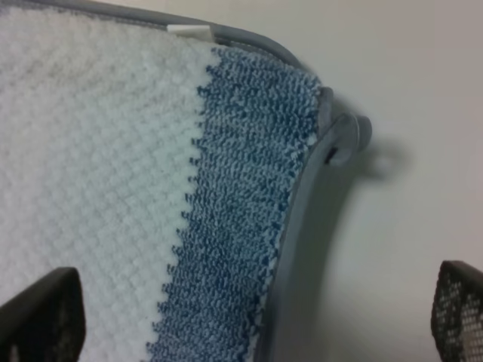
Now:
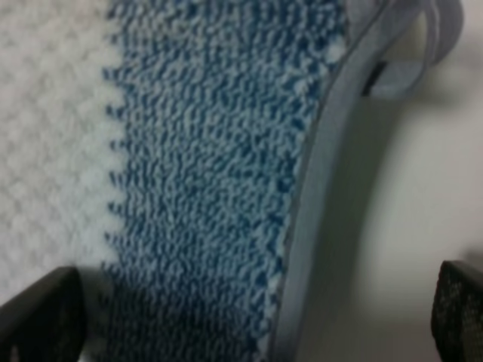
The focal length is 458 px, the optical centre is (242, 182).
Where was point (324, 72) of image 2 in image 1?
[306, 149]
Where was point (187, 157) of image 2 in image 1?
[230, 189]
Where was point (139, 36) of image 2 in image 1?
[214, 124]
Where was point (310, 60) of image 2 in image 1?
[299, 143]
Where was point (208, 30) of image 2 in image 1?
[250, 124]
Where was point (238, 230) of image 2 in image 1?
[254, 232]
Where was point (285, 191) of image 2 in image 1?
[282, 210]
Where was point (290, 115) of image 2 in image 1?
[288, 169]
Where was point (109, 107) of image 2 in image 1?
[191, 158]
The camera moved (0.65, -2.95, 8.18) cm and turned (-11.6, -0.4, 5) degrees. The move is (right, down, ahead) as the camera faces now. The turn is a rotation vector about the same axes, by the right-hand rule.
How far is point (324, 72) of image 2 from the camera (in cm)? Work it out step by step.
In image 1: (306, 149)
Lens distortion: small
With the camera's turn undone = (306, 149) rotated by (11.6, 0.4, -5) degrees = (304, 47)
Shift in y = 47 - 72 = -25 px
Pixels from centre = 47 - 182 = -135 px
Depth = (focal length * move down - pixels from centre * move ahead) / shift = (458 * (-2.95) - (-135) * 8.18) / (-25) = (-1351.1 - (-1104.3)) / (-25) = -246.8 / (-25) = 9.9 cm
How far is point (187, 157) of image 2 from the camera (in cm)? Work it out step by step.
In image 1: (230, 189)
Lens distortion: small
With the camera's turn undone = (230, 189) rotated by (11.6, 0.4, -5) degrees = (230, 96)
Shift in y = 96 - 157 = -61 px
Pixels from centre = 96 - 182 = -86 px
Depth = (focal length * move down - pixels from centre * move ahead) / shift = (458 * (-2.95) - (-86) * 8.18) / (-61) = (-1351.1 - (-703.48)) / (-61) = -647.62 / (-61) = 10.6 cm
